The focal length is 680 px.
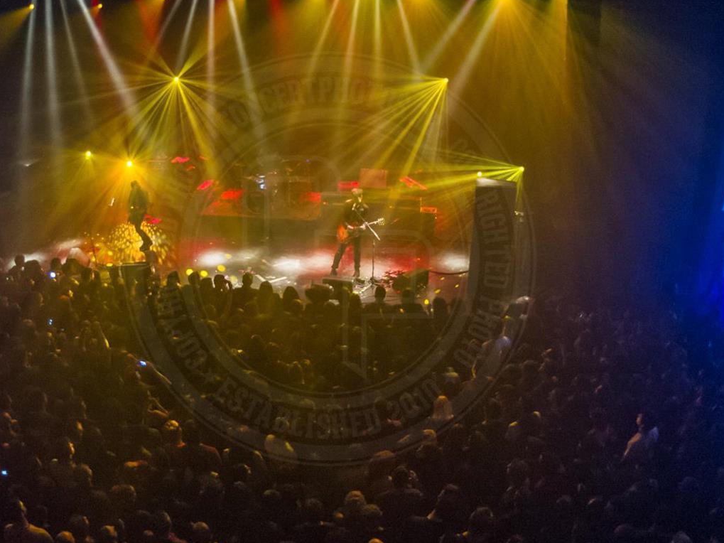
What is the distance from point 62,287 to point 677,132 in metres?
10.0

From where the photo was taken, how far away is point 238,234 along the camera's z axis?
49.0ft

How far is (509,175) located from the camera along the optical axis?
55.1 feet

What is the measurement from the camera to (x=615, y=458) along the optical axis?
17.1 feet

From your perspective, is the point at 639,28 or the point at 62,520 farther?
the point at 639,28

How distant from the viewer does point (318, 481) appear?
4.97 meters

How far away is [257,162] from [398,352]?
13555 mm

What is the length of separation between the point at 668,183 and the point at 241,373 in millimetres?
9066

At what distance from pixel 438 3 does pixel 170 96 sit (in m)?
7.95

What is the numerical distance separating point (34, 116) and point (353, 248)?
9.58 metres

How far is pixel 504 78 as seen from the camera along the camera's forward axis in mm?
16986

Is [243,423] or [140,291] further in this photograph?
[140,291]

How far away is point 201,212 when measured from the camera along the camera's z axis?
15.9 meters

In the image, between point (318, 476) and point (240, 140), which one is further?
point (240, 140)

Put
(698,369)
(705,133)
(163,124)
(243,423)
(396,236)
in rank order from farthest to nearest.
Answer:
(163,124)
(396,236)
(705,133)
(698,369)
(243,423)

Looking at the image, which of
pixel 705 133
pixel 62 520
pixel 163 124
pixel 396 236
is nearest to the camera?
pixel 62 520

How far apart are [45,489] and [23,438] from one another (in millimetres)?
712

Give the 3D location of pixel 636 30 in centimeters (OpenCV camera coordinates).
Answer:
(470, -416, 1184)

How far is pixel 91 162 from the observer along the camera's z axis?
18.0m

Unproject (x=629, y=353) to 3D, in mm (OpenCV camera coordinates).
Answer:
(2606, 800, 6779)

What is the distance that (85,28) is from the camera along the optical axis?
1737 centimetres

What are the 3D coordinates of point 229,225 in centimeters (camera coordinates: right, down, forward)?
(-304, -104, 1516)

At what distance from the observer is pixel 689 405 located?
5736 mm
